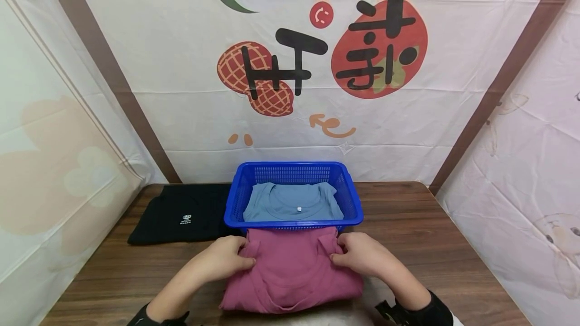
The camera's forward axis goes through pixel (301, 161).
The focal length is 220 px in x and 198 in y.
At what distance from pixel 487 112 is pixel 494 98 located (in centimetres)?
4.5

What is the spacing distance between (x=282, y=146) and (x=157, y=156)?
38.9 centimetres

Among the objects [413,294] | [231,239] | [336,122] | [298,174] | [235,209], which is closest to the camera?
[413,294]

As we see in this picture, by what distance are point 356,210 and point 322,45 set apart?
1.479 feet

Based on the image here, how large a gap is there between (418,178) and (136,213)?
96.0cm

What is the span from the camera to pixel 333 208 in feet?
2.079

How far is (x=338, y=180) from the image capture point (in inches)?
28.15

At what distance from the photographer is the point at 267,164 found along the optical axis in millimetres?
734

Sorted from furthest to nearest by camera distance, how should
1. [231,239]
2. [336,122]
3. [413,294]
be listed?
[336,122] > [231,239] > [413,294]

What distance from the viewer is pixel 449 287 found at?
511 millimetres

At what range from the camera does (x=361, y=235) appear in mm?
438

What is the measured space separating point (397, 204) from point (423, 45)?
1.703ft

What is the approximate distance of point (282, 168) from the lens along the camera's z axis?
74.8 centimetres

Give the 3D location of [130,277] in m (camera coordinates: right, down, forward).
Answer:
(-0.396, 0.298, 0.506)

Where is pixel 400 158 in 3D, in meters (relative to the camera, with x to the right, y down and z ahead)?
(0.345, -0.015, 0.754)

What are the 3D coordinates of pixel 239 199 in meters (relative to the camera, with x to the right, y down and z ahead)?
(-0.173, 0.117, 0.621)

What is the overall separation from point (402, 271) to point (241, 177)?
0.486 m

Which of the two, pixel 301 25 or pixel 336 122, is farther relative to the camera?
pixel 336 122

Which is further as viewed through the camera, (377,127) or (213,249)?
(377,127)

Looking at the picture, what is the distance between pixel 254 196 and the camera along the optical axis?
683 millimetres

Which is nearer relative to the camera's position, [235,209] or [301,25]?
[301,25]

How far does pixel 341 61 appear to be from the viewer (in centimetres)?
52.9

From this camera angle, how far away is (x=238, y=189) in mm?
626
